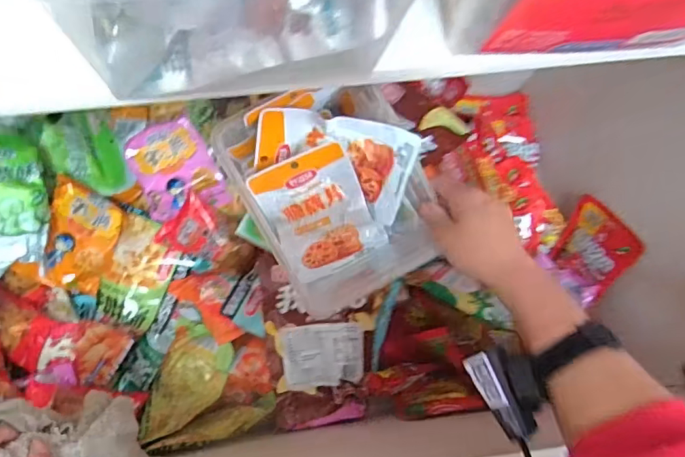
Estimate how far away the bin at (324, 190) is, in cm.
51.0
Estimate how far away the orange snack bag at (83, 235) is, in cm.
74.8
